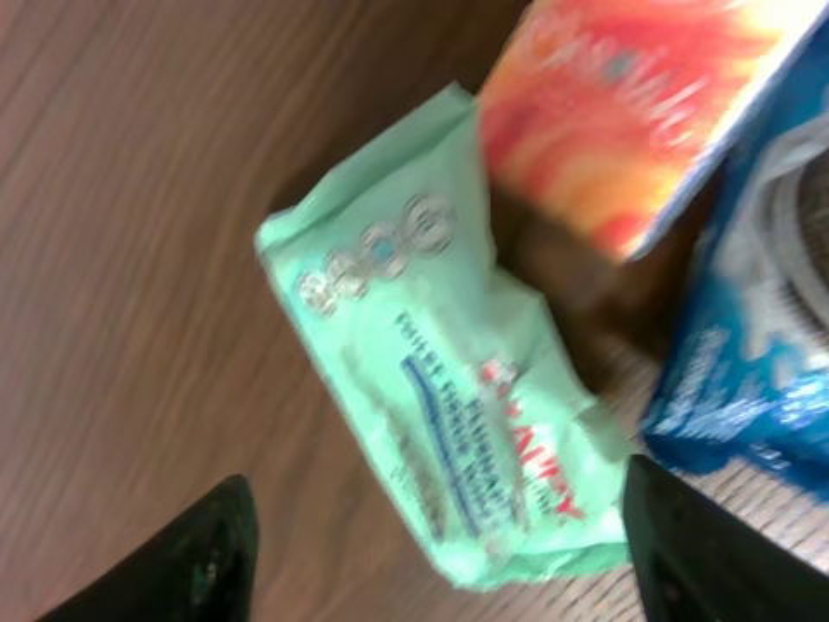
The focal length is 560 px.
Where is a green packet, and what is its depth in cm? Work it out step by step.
Position in the image: (494, 448)
Opposite edges: (354, 154), (548, 578)
Size in pixels = sqrt((548 - 354)^2 + (578 - 154)^2) = 466 px
True size: about 12.6 cm
Depth = focal length * true size / size in pixels = 560 * 12.6 / 466 = 15.1 cm
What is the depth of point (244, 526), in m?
0.09
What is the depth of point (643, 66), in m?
0.12
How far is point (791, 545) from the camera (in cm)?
14.8
